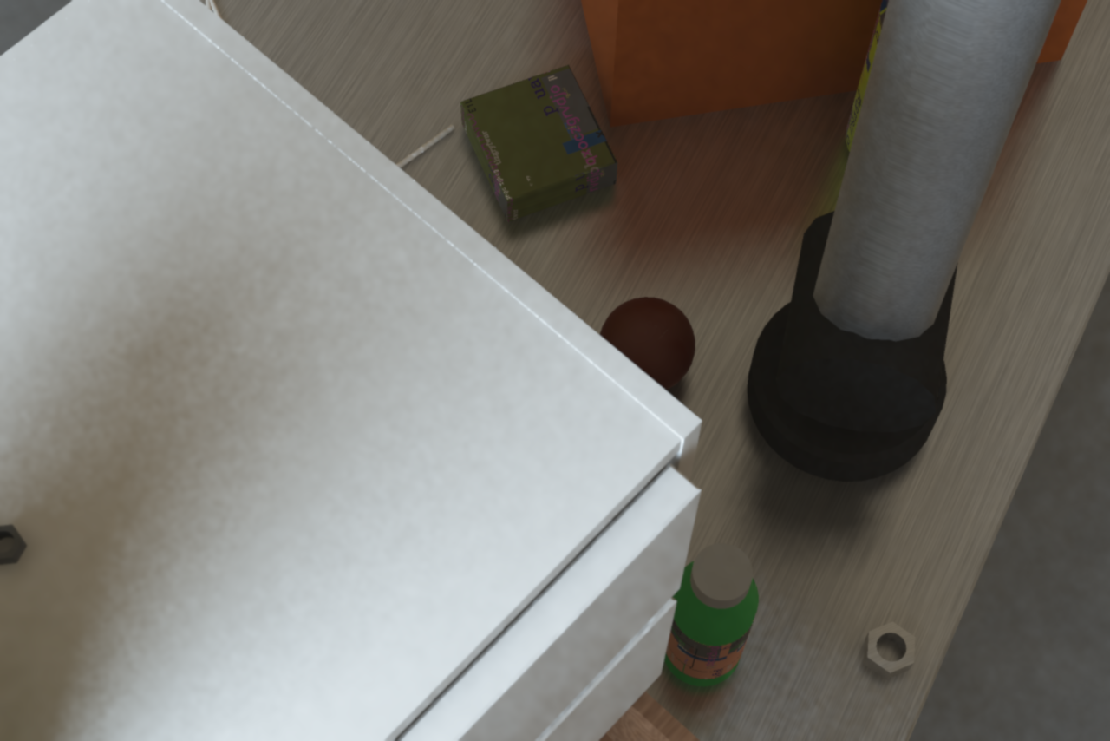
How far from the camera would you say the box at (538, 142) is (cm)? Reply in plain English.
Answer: As far as I can tell, the box at (538, 142) is 113.8 centimetres from the camera.
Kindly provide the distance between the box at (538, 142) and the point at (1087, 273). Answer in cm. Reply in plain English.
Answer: The distance of the box at (538, 142) from the point at (1087, 273) is about 34.8 centimetres.
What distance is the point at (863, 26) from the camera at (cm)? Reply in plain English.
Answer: The range from the camera to the point at (863, 26) is 112.4 centimetres.
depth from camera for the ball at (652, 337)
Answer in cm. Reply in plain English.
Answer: In this image, the depth of the ball at (652, 337) is roughly 104.9 centimetres.
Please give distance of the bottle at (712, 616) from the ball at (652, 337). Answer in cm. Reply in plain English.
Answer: Taking depth into account, the bottle at (712, 616) and the ball at (652, 337) are 18.9 centimetres apart.
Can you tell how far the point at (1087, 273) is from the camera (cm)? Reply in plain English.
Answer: Looking through the camera, the point at (1087, 273) is about 113.3 centimetres away.
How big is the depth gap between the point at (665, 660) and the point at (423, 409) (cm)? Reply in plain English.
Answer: Behind the point at (423, 409), at a greater camera distance, sits the point at (665, 660), by 49.4 centimetres.
